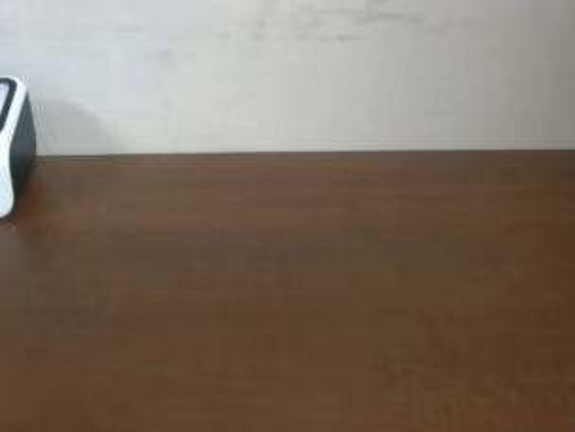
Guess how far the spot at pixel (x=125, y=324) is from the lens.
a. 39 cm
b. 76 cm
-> a.
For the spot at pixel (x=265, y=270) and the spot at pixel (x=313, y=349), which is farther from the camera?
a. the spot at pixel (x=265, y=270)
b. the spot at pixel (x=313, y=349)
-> a.
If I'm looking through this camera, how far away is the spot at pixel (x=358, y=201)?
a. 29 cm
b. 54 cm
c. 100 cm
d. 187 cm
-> b.
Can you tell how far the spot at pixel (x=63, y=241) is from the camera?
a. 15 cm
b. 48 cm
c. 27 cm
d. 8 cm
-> b.
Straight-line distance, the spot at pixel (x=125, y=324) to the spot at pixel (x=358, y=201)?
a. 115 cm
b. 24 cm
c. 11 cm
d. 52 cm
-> b.
